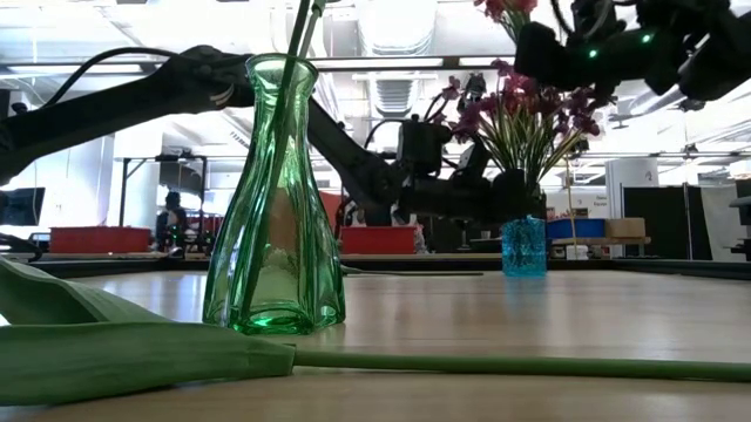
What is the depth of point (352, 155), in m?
0.508
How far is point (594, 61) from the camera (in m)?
0.461
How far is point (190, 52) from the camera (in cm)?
44.0
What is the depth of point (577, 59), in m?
0.479
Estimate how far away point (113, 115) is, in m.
0.419
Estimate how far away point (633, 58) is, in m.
0.422
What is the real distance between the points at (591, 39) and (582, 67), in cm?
3.5
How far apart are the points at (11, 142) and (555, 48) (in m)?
0.629
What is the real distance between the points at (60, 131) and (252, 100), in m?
0.212
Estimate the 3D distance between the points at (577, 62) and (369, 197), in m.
0.312
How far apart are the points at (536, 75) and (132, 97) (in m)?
0.484
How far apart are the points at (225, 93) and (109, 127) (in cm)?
13.3
